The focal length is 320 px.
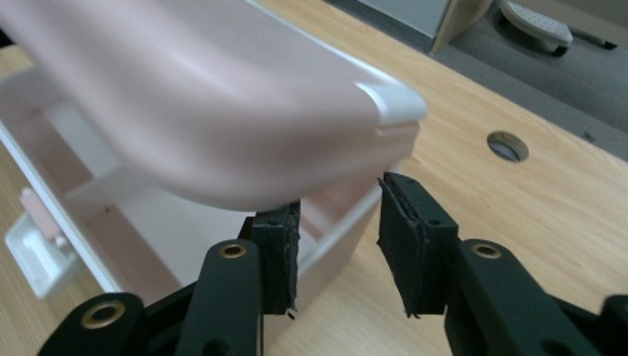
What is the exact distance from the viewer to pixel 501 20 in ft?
5.793

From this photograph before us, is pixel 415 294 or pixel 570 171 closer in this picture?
pixel 415 294

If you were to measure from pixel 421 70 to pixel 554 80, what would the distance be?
1427mm

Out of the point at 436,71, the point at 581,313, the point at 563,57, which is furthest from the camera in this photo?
the point at 563,57

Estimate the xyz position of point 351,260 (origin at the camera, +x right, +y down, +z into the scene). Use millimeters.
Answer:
(35, 72, 285)

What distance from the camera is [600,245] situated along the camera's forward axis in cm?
31.4

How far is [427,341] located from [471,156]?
21.5cm

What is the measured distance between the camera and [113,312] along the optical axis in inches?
2.19

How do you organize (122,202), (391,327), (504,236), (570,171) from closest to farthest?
(391,327)
(122,202)
(504,236)
(570,171)

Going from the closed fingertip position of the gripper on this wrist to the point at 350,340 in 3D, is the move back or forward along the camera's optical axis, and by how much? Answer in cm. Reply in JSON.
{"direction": "forward", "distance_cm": 13.5}

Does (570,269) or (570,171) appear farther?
(570,171)

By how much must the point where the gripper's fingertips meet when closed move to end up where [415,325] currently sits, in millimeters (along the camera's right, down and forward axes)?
(74, 110, 145)

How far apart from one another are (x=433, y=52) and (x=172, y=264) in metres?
1.582

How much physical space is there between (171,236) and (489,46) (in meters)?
1.808

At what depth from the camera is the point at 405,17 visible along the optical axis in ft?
5.103

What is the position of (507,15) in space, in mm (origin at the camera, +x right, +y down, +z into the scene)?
(1024, -858, 1676)

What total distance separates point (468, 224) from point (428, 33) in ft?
4.780

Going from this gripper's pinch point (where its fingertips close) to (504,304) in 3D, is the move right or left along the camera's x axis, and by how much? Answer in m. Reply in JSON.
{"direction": "right", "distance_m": 0.023}

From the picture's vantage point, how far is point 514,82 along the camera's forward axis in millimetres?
1442

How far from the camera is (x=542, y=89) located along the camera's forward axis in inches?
56.03

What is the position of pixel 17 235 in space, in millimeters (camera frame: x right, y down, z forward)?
(-203, 38, 219)

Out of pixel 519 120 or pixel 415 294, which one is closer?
pixel 415 294

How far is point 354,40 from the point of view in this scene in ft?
1.606

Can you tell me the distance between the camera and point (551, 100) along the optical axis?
54.55 inches

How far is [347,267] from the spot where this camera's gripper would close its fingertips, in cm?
18.2

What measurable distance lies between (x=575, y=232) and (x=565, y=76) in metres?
1.587

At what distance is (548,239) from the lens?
0.313 m
